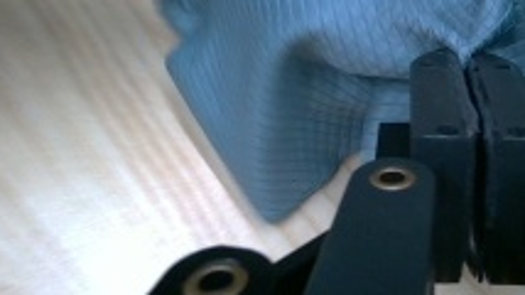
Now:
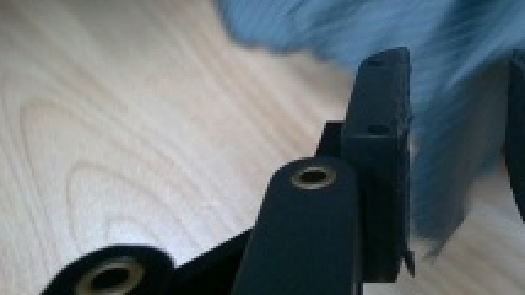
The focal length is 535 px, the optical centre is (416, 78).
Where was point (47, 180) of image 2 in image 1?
out of view
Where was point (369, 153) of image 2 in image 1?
on the gripper
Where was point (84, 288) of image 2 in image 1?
on the gripper
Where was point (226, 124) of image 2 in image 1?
out of view
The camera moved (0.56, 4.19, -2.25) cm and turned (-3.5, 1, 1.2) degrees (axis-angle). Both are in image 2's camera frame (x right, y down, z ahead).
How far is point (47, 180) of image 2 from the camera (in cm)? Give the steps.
Match in image 1: out of view, so can't triangulate
Estimated depth ~ 15.3 cm
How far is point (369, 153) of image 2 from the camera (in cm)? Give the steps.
Match in image 1: it moves with the camera, so can't triangulate
Estimated depth ~ 7.2 cm
